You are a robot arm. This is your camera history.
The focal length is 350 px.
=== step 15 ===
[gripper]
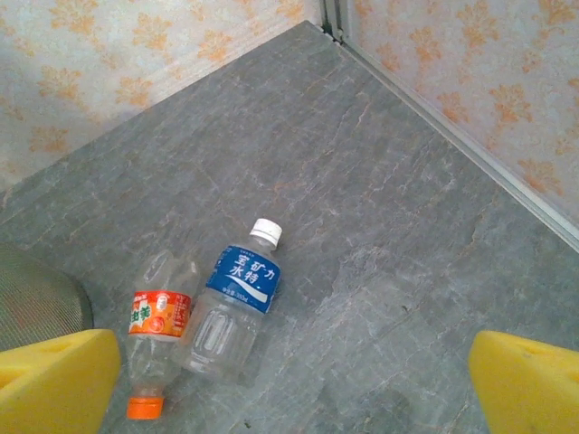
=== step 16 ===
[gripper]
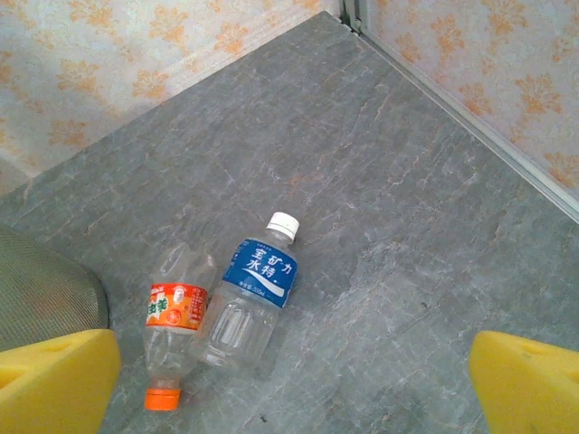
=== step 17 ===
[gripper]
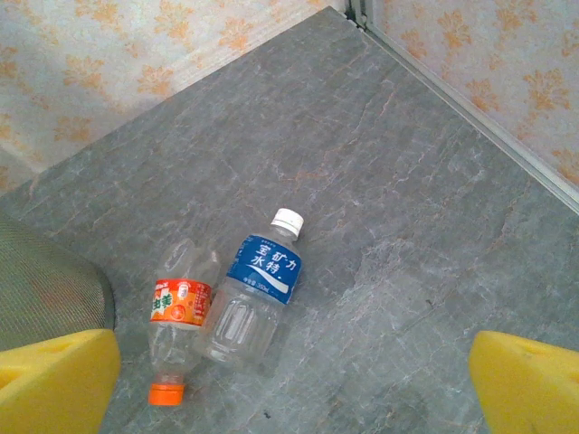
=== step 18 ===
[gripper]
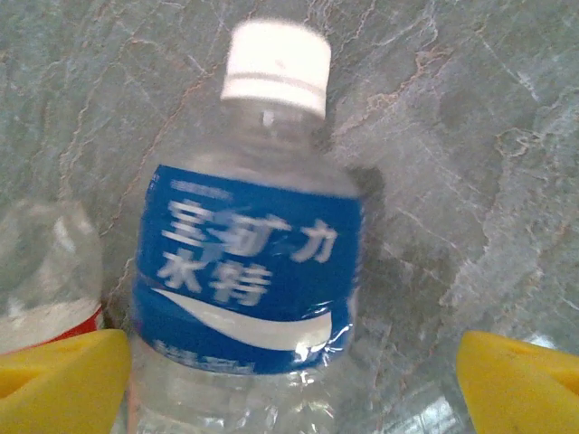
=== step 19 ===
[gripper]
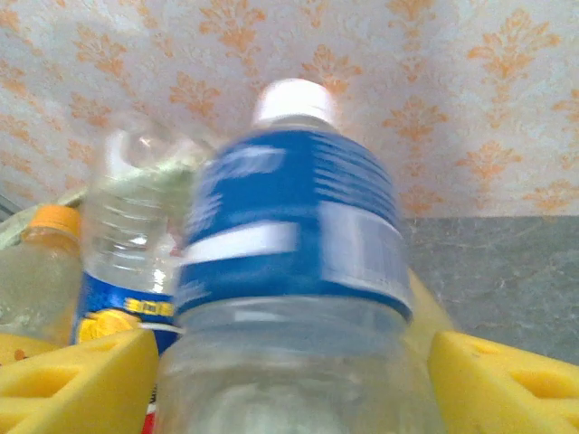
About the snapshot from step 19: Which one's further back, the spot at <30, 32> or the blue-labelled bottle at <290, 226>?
spot at <30, 32>
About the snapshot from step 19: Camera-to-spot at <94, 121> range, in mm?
421
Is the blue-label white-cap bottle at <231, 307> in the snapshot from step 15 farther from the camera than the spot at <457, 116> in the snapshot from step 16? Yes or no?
no
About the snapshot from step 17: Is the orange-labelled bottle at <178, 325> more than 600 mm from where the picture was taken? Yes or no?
no
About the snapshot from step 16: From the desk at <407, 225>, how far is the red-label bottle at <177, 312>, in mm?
251
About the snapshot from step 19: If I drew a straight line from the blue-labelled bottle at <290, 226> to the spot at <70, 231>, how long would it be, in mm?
165
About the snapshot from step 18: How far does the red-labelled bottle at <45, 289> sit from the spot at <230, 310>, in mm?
73
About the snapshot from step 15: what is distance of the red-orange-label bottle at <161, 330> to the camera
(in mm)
331
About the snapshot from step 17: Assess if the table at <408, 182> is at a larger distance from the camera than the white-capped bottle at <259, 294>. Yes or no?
yes
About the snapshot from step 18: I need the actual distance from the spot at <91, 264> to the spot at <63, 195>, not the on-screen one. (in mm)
51
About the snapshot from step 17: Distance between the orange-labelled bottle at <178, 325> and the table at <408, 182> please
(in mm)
285
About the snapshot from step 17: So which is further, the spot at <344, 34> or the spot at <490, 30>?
spot at <344, 34>
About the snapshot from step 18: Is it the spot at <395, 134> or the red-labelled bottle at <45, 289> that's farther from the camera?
spot at <395, 134>
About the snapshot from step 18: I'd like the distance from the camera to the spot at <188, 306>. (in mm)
83
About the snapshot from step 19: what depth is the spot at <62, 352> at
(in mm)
76
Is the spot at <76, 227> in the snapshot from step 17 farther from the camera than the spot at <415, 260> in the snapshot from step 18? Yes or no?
yes
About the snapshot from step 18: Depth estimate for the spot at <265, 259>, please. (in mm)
84
